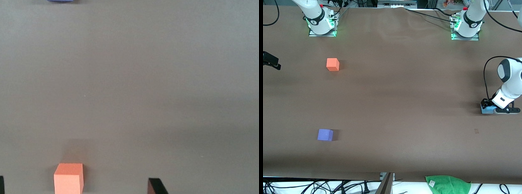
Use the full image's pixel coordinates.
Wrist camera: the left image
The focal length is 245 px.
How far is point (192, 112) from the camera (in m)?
0.572
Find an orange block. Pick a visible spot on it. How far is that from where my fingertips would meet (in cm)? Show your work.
Where the fingertips would meet: at (78, 182), depth ~ 16.4 cm
Orange block: at (69, 181), depth ~ 56.8 cm
Forward = object depth - fingertip depth = 56.8 - 16.4 = 40.4 cm
Right of the fingertips ~ -4.8 cm
Down from the fingertips ~ 14.4 cm
Distance = sqrt(forward**2 + right**2 + down**2) = sqrt(40.4**2 + (-4.8)**2 + 14.4**2) = 43.2 cm
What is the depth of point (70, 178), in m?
0.566
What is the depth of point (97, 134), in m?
0.600
